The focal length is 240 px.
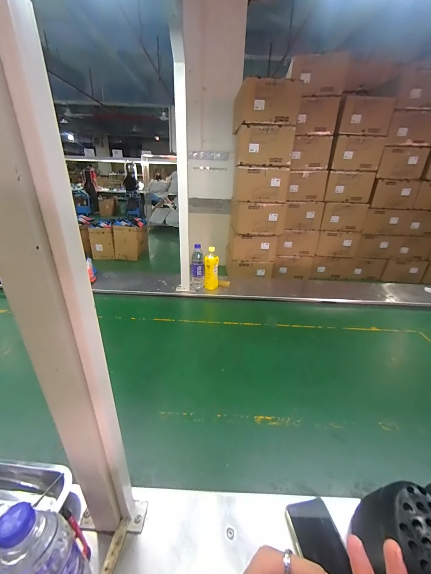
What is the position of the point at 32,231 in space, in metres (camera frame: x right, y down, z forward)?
(-0.140, -0.042, 0.182)

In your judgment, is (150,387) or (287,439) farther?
(150,387)

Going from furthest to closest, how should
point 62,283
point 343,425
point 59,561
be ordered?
point 343,425 > point 59,561 > point 62,283

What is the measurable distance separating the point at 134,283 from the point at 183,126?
0.744 m

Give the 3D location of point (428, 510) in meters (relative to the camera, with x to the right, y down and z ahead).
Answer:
(0.285, 0.299, 0.318)

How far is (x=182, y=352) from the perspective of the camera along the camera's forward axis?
2.711 ft

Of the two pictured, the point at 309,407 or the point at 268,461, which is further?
the point at 309,407

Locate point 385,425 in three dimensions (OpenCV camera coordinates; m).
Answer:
(0.441, 0.360, 0.616)

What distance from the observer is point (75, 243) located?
20.6 cm

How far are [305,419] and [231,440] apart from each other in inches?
8.00

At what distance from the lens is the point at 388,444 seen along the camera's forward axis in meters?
0.567

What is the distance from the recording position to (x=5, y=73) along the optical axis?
0.489 feet

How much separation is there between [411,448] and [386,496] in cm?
29.4

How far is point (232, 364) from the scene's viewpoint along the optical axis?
31.13 inches

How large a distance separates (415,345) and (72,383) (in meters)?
1.201

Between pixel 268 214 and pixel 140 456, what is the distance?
8.249 feet

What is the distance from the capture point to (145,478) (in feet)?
1.603

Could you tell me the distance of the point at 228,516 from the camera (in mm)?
422

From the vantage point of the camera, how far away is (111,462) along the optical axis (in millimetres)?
330

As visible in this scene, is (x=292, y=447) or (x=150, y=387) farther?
(x=150, y=387)

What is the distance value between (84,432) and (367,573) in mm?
303

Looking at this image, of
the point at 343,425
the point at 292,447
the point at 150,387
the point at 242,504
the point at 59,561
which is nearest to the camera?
the point at 59,561

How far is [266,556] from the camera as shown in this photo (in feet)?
0.632
